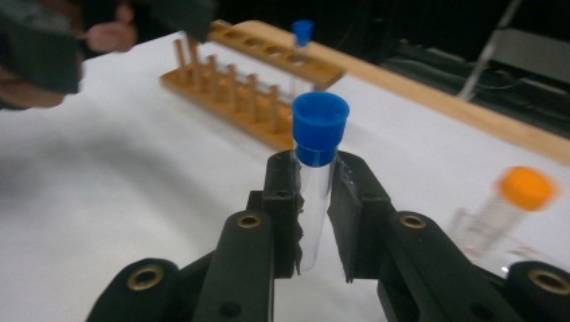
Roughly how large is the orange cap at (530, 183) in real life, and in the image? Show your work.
Physical size ≈ 2.0 cm
Endpoints: (512, 202), (541, 173)
Size in pixels = √((541 - 512)² + (202 - 173)²) = 41 px
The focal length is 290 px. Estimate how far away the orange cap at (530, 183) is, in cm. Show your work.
Distance = focal length × physical size / size in pixels = 290 × 2.0 / 41 = 14.1 cm
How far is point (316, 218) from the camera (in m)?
0.093
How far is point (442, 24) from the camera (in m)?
1.906
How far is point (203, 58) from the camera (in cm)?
47.0
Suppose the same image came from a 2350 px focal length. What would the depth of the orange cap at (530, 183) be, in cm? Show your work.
Distance = focal length × physical size / size in pixels = 2350 × 2.0 / 41 = 114.6 cm
